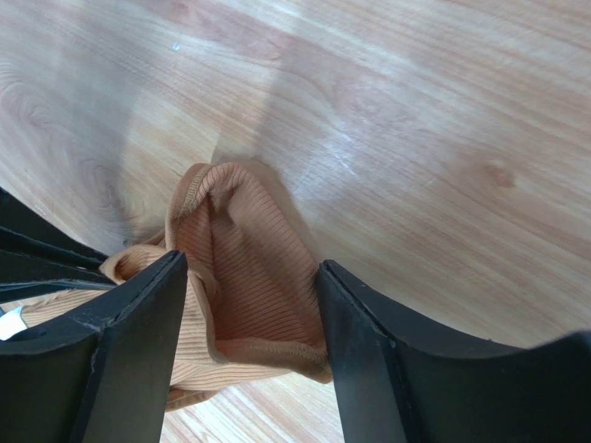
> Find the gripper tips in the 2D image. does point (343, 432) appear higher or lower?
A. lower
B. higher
A. lower
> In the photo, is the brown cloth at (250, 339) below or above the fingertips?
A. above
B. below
B. below
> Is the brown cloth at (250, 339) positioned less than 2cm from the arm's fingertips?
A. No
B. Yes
A. No
